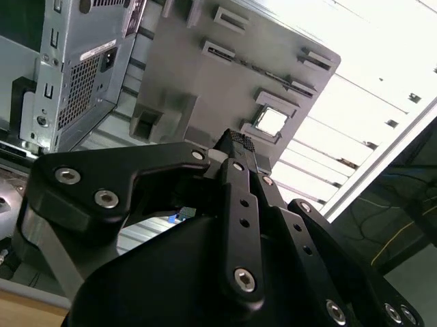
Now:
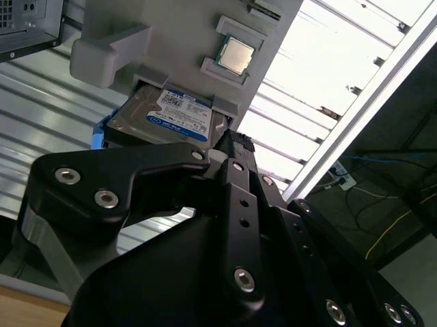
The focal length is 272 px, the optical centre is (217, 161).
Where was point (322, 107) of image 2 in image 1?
[342, 158]
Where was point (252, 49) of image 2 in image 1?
[285, 116]
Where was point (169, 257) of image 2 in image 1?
on the gripper
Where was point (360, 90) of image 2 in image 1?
[376, 146]
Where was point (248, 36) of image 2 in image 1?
[283, 106]
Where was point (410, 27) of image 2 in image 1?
[420, 98]
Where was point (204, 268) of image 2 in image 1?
on the gripper
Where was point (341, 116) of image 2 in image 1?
[358, 166]
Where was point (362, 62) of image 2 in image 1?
[379, 123]
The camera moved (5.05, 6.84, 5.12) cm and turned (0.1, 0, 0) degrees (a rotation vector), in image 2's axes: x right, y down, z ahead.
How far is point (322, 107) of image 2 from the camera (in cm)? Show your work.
Same point in image 1: (342, 158)
Lens distortion: small
Corrected for the turn = (342, 158) rotated by (-0.1, 0, 0) degrees = (342, 158)
Parallax in y = 158 - 107 = 51 px
Pixels from centre = 158 - 161 = -3 px
Depth = (focal length × move down - pixels from centre × move ahead) / parallax = (272 × 6.84 - (-3) × 5.12) / 51 = (1860.48 - (-15.36)) / 51 = 1875.84 / 51 = 36.8 cm
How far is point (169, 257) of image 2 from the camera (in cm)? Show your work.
Same point in image 1: it moves with the camera, so can't triangulate
Depth by eye ≈ 7.2 cm
